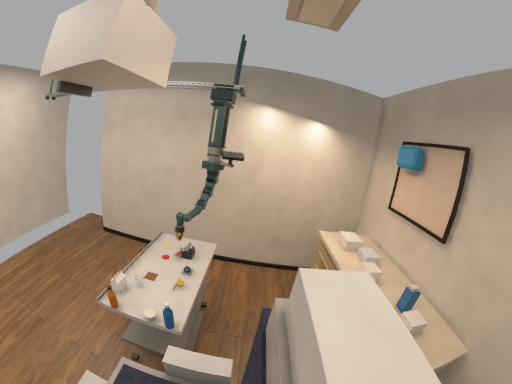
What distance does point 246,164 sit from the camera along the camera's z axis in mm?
2883

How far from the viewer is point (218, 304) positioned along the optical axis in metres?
2.27

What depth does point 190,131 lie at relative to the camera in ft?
9.15

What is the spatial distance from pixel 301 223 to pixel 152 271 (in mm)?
2229

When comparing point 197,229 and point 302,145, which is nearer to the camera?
point 302,145

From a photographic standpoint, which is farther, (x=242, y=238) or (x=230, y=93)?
(x=242, y=238)

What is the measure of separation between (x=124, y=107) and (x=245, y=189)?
93.89 inches

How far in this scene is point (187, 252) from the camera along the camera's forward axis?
1740mm

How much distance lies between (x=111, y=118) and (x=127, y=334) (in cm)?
315.7

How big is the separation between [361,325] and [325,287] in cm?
10.0

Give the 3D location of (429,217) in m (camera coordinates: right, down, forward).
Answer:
(1.652, 0.243, 1.494)

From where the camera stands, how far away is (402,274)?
1.67m

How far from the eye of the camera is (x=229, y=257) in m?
3.24

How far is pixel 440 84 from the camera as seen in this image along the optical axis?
4.423 feet

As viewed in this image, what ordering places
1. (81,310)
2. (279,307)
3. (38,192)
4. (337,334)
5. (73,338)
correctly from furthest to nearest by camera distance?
(38,192) → (81,310) → (73,338) → (279,307) → (337,334)

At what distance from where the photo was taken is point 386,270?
174.9 centimetres

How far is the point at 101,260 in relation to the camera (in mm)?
2432

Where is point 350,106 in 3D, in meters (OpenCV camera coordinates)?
(1.365, -1.235, 2.628)

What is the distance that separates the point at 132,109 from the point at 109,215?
1937 millimetres

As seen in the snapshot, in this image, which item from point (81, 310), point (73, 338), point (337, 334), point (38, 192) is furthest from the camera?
point (38, 192)

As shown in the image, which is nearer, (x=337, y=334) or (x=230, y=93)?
(x=337, y=334)

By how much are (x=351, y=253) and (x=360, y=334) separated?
6.973 ft

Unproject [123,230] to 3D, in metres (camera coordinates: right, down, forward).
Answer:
(-2.405, 0.699, 3.217)
